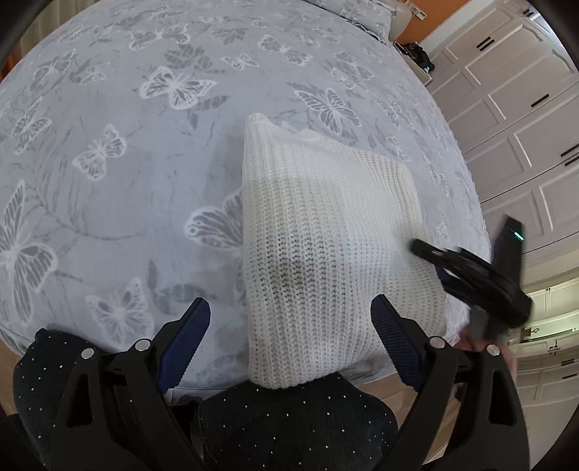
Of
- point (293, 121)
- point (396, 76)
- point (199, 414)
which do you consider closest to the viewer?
point (199, 414)

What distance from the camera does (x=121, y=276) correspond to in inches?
6.17

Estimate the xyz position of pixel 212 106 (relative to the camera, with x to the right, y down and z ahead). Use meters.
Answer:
(-0.102, -0.171, 0.248)

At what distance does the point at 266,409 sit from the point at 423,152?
61.7 cm

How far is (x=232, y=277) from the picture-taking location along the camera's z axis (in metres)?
0.202

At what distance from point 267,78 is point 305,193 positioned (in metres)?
0.269

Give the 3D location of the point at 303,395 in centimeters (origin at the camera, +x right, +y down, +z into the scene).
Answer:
(1.2, 14.1, 15.9)

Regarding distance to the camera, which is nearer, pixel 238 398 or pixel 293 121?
pixel 238 398

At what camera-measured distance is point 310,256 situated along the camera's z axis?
0.546ft

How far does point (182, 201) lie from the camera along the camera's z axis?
0.662 ft

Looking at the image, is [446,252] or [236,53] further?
[236,53]

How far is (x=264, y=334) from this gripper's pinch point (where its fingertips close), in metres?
0.050

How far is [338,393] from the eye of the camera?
16.3 centimetres

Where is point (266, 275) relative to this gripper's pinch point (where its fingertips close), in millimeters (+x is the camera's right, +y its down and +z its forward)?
(-17, -5, 31)

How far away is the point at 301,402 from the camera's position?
0.498ft

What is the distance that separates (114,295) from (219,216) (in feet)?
0.428

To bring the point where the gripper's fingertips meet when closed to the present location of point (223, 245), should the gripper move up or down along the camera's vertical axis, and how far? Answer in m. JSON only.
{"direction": "up", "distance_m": 0.025}

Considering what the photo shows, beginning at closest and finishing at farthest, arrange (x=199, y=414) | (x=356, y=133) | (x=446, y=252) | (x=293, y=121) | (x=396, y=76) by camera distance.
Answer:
1. (x=199, y=414)
2. (x=446, y=252)
3. (x=293, y=121)
4. (x=356, y=133)
5. (x=396, y=76)

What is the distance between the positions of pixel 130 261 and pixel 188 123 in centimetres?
17.2

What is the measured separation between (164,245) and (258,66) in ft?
1.127

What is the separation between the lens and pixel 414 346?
0.071 meters

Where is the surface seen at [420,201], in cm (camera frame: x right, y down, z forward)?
(26.1, -6.7, 38.3)

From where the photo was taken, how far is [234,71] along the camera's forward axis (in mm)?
286

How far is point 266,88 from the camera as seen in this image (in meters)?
0.300

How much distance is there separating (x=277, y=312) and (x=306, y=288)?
2.8 centimetres

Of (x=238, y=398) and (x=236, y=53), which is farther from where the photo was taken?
(x=236, y=53)

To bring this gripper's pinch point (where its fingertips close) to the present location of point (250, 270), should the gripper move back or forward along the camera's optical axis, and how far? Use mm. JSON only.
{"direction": "forward", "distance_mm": 34}
